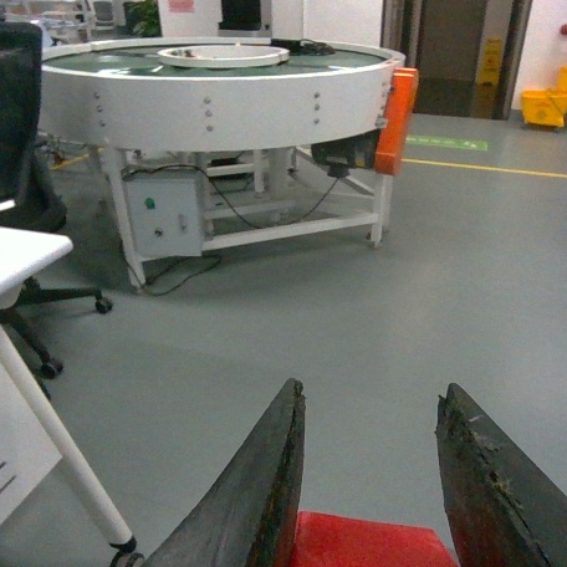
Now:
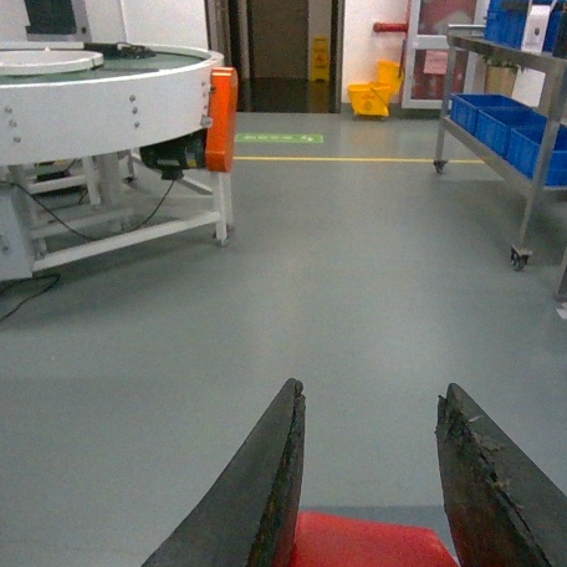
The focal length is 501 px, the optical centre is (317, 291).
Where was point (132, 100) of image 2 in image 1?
[316, 96]
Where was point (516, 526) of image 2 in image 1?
on the gripper
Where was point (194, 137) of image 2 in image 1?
[367, 137]
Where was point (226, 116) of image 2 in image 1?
[402, 117]
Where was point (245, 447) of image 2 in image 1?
on the gripper
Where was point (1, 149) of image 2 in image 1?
[195, 136]
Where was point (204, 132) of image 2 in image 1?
[377, 132]
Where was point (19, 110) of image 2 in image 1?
[215, 101]
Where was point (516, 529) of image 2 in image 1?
on the gripper
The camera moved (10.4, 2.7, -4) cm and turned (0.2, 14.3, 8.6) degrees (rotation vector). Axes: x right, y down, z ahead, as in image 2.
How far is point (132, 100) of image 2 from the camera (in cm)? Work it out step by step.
Same point in image 1: (316, 96)
Lens distortion: small
Without the rotation = (316, 96) rotated by (-0.2, -14.3, -8.6) degrees = (158, 102)
Shift in x = 158 − 132 = 26 px
Pixels from centre = 158 − 317 = -159 px
Depth = (focal length × move right − pixels from centre × move ahead) / shift = (501 × 10.4 − (-159) × (-4)) / 26 = (5210.4 − 636) / 26 = 4574.4 / 26 = 175.9 cm
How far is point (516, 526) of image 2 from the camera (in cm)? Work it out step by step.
Same point in image 1: it moves with the camera, so can't triangulate
Depth ≈ 6.7 cm
